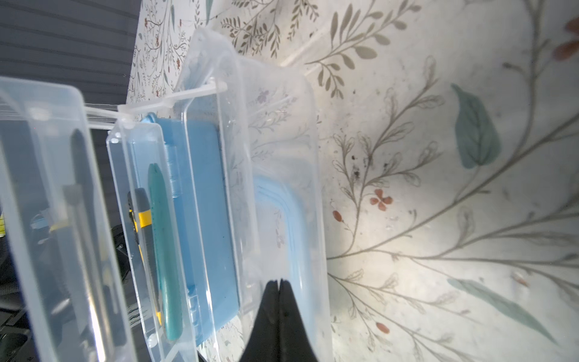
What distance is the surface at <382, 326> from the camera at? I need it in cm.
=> It's roughly 13 cm from the lens.
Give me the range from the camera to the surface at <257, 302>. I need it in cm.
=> 16 cm.
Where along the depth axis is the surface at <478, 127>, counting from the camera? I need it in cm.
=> Its depth is about 9 cm.
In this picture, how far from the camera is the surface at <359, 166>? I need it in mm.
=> Looks like 127 mm.
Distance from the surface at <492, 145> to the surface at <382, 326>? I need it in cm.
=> Straight line: 12 cm.
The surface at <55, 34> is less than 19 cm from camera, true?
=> no
